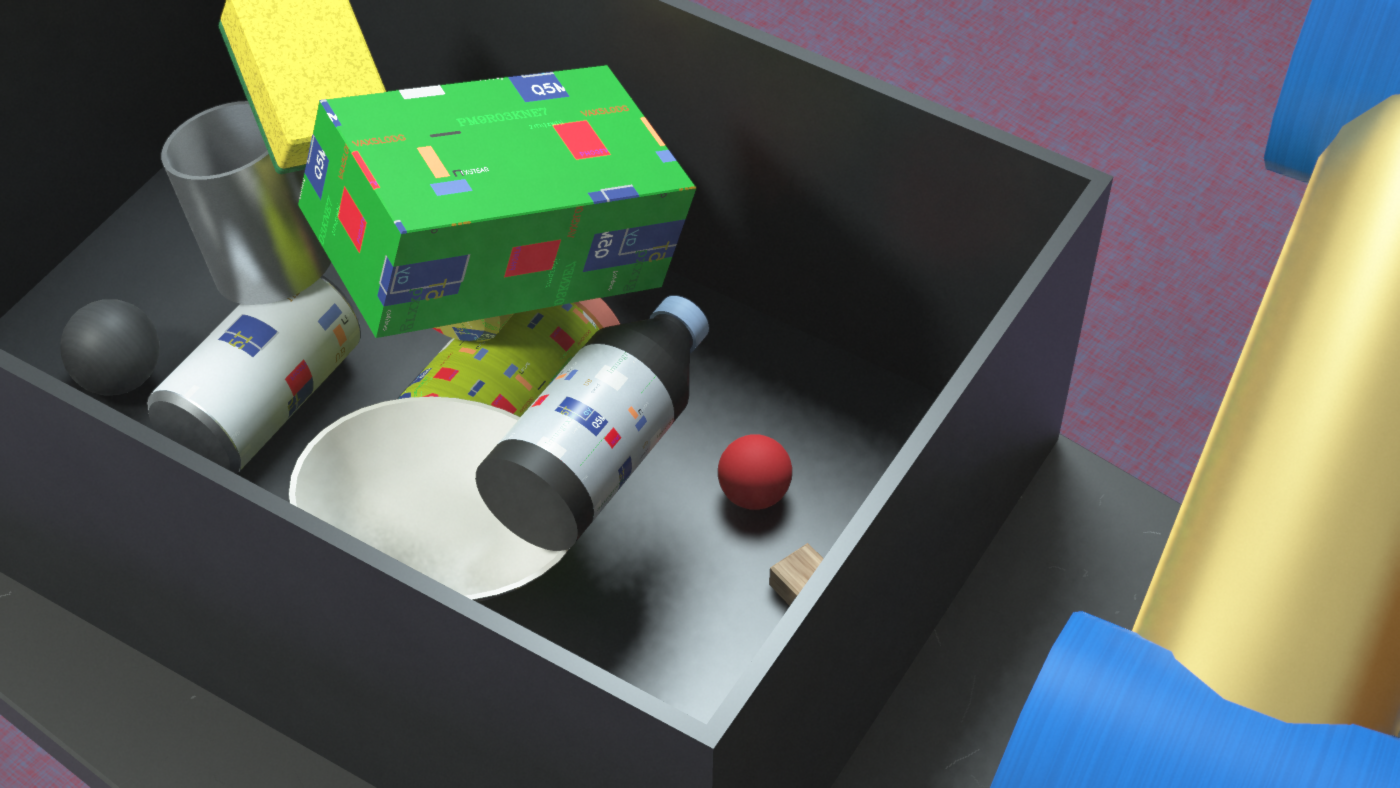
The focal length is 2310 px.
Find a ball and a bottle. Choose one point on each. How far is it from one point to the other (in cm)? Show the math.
Ball: pixel (755, 472), depth: about 129.6 cm
Bottle: pixel (592, 426), depth: about 116.6 cm
Difference in the image plane: about 9.0 cm
Depth difference = 129.6 - 116.6 = 13.0 cm
Distance = sqrt(difference in the image plane^2 + depth difference^2) = sqrt(9.0^2 + 13.0^2) = 15.8 cm
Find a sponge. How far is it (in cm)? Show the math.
Position in the image: (295, 66)
Opposite edges: (245, 92), (366, 45)
Span in the image = sqrt((366 - 245)^2 + (92 - 45)^2) = 130 px
Physical span: about 7.2 cm
Distance = focal length * physical span / span in the image = 2310 * 7.2 / 130 = 127.9 cm
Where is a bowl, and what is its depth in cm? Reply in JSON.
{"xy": [419, 491], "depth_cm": 124.1}
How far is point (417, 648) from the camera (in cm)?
106.8
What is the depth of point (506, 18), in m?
1.36
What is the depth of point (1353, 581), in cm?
59.0
